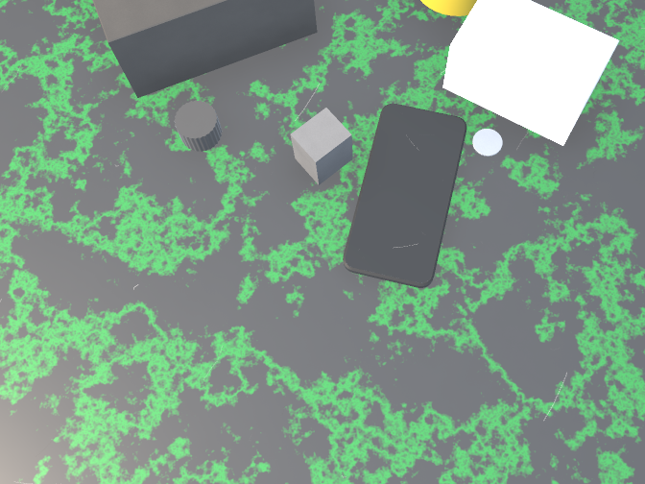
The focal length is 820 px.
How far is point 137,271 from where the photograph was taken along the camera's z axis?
621 mm

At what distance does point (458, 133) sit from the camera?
636mm

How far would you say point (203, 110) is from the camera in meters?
0.637

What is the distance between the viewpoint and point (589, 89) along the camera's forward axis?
0.581 meters

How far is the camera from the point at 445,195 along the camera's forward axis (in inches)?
24.40

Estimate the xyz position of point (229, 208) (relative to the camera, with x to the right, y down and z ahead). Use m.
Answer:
(-0.072, -0.026, 0.634)

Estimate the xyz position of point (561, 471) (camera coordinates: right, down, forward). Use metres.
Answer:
(0.164, 0.158, 0.558)

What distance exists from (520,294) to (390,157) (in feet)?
0.471

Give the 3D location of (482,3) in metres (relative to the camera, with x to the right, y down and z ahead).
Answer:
(0.120, -0.178, 0.609)

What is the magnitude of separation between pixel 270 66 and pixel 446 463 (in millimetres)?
342

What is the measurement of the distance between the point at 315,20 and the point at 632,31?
0.857 ft

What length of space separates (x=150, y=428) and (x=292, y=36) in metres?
0.329

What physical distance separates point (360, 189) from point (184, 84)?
172 millimetres

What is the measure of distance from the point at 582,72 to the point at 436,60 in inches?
5.04

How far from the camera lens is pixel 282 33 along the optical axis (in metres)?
0.663

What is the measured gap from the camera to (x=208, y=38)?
63.3 cm

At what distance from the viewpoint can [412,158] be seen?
63.1 cm

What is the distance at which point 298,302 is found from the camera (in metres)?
0.607
